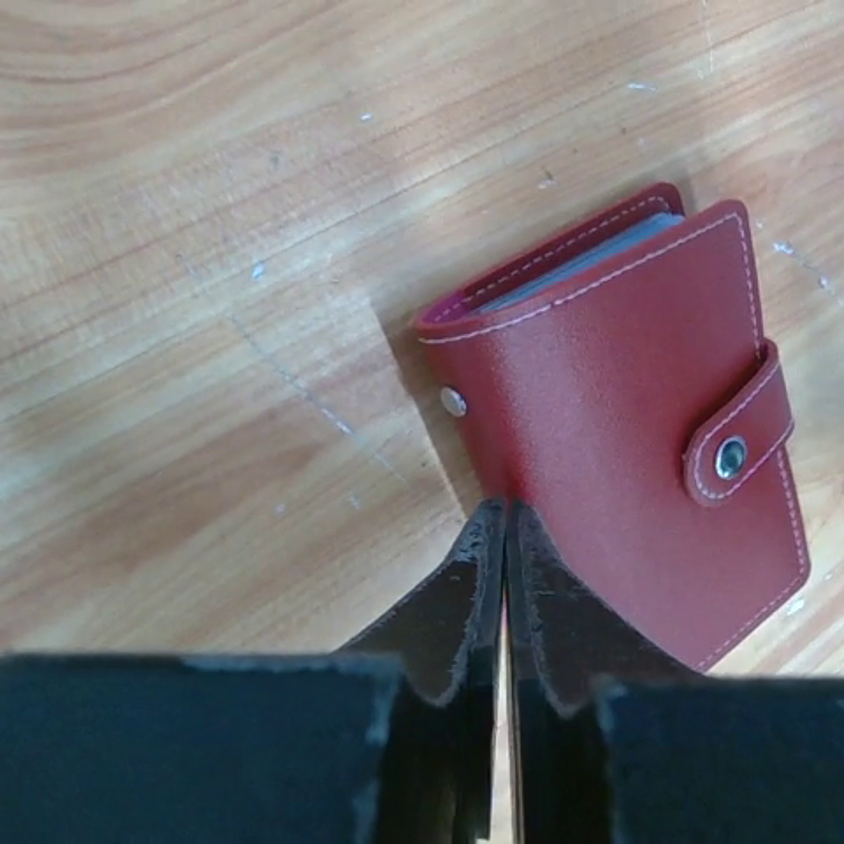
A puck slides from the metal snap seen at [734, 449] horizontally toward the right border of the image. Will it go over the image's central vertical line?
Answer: No
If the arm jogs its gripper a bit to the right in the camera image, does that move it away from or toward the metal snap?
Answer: Toward
